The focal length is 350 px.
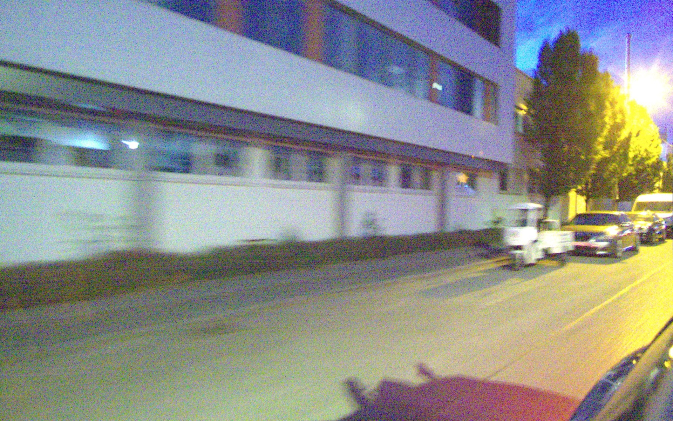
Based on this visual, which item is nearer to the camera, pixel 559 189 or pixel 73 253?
pixel 73 253

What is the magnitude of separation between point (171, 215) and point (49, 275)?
9.32 ft

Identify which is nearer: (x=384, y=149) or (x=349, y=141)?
(x=349, y=141)

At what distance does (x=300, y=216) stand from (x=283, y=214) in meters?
0.60

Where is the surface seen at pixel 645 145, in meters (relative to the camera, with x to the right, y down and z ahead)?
(23.43, -4.41, 25.97)

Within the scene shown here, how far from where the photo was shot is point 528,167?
20.6 m

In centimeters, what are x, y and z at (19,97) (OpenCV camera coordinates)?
(-561, -188, 626)

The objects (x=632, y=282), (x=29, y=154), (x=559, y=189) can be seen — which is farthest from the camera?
(x=559, y=189)

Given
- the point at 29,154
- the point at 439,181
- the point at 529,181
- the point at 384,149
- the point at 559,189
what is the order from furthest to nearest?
the point at 529,181 > the point at 559,189 > the point at 439,181 > the point at 384,149 > the point at 29,154

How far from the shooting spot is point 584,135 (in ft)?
56.9

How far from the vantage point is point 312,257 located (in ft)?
26.0

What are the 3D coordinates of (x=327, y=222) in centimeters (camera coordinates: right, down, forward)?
(-15, 49, 1084)

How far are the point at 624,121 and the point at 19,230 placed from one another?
29.2m

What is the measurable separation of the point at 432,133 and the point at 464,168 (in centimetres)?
428

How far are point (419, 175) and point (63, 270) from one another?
13.0 meters

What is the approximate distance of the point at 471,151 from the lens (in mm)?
14532

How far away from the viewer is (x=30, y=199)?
637 centimetres

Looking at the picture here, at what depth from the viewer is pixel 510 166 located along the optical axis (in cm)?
1898

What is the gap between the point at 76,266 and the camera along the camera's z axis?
243 inches

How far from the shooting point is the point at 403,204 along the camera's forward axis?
13.2 m

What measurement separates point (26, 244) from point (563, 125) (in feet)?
68.4

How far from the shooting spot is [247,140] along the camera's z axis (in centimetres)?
920

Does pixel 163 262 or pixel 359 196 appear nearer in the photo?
pixel 163 262
